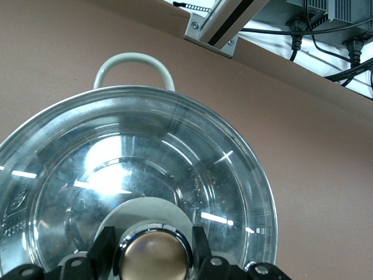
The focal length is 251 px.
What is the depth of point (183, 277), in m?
0.137
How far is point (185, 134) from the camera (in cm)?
20.9
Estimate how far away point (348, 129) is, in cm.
42.4
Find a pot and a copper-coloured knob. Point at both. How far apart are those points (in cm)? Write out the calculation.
Pot: pixel (243, 180), depth ≈ 21.0 cm
Copper-coloured knob: pixel (152, 269), depth ≈ 13.5 cm
Offset in the image plane ≈ 8.1 cm
Depth offset = 21.0 − 13.5 = 7.5 cm
Distance = √(offset in the image plane² + depth offset²) = √(8.1² + 7.5²) = 11.0 cm
